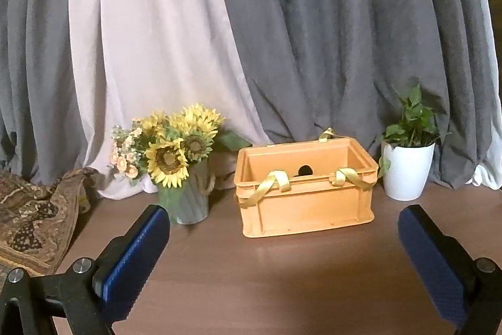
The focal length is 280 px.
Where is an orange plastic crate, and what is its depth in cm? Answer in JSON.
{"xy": [305, 197], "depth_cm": 54.9}
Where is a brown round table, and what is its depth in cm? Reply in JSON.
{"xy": [287, 294], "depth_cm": 41.6}
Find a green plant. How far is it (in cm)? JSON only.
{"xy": [407, 168], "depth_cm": 60.6}
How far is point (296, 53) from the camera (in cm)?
67.8
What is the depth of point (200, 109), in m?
0.63
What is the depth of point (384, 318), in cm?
34.0
